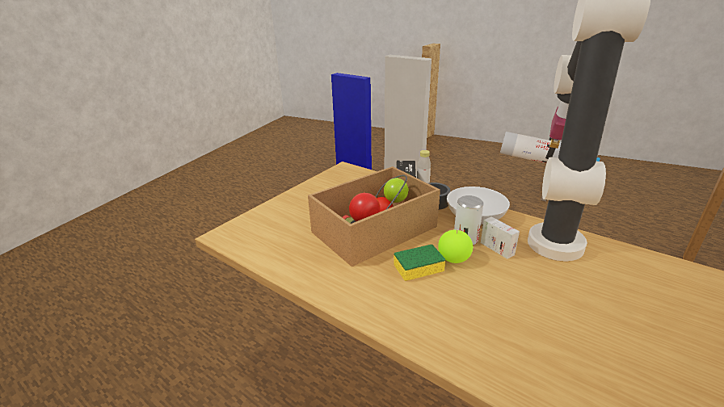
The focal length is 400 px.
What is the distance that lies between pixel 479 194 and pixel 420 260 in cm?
39.8

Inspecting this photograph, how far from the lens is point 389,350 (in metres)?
0.781

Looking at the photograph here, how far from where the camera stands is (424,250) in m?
0.987

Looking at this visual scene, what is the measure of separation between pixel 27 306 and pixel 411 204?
2.066m

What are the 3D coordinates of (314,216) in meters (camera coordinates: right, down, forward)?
(-0.128, 0.036, 1.087)

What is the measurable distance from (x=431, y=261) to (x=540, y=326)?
0.267 m

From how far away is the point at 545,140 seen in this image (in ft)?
4.326

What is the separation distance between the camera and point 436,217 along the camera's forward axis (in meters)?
1.132

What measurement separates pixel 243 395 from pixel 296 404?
21.1 cm

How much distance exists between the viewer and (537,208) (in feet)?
8.804

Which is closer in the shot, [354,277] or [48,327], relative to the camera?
[354,277]

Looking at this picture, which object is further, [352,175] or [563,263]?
[352,175]

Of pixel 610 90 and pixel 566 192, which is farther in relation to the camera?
pixel 566 192

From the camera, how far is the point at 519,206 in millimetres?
2717

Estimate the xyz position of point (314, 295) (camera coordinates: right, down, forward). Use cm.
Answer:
(-10.7, 21.0, 90.9)

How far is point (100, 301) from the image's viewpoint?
78.33 inches

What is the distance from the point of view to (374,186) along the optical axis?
1208mm
